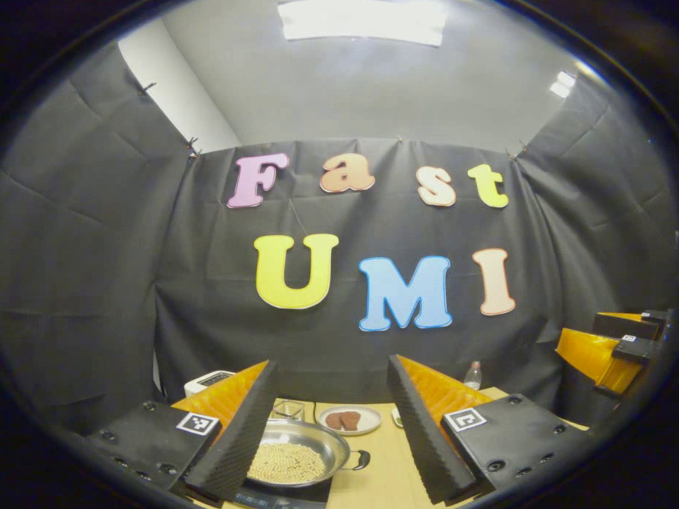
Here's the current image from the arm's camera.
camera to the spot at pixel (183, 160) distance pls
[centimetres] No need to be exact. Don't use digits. One hundred eleven centimetres
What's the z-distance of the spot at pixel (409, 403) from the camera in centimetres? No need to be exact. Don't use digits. Nine centimetres
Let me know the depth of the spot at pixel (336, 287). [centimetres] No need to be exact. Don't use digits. Ninety centimetres
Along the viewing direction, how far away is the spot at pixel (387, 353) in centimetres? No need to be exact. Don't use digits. Eighty centimetres
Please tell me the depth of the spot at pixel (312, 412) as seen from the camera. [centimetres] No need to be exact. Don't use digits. Sixty-six centimetres
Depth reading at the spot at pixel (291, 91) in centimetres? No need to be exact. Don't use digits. One hundred ninety-two centimetres
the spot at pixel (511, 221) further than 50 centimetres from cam Yes
